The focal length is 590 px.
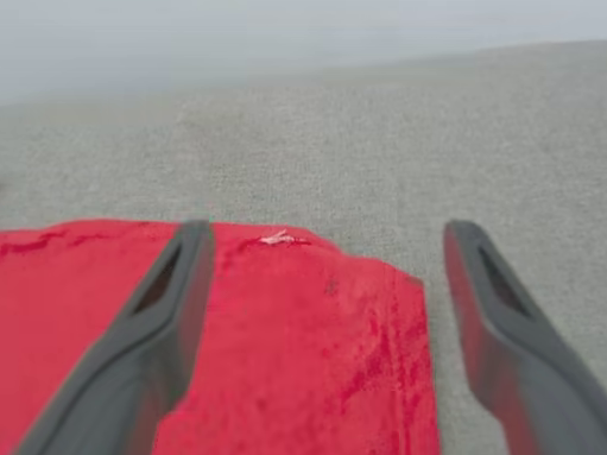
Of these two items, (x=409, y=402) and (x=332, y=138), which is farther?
(x=332, y=138)

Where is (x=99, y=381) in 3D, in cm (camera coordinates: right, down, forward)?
(-2.6, 2.0, 7.7)

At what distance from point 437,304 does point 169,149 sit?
22.5cm

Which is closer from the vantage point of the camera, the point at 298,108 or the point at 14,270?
the point at 14,270

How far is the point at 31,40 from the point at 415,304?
59.0 centimetres

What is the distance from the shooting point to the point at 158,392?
8.4 centimetres

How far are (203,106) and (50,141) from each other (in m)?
0.119

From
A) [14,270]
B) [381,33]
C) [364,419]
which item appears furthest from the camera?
[381,33]

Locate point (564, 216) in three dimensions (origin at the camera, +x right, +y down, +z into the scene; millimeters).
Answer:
(142, -6, 312)

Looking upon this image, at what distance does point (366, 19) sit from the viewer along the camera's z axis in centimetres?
62.1

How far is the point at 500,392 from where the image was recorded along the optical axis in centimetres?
8.2

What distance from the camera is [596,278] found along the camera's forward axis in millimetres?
281

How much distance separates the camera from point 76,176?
0.403 meters

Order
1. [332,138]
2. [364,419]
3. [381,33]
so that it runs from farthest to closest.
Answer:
[381,33] > [332,138] > [364,419]

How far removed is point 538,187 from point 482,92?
4.21 inches

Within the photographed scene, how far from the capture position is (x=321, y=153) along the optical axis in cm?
37.8

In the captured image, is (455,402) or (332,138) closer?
(455,402)

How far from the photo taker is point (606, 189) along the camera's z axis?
0.323m

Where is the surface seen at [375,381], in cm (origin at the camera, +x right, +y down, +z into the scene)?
(3.1, 6.6, 25.1)

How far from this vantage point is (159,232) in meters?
0.333

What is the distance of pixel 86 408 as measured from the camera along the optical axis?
7.3 centimetres

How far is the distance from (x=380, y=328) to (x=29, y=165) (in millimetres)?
300

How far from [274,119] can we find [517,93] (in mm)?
172
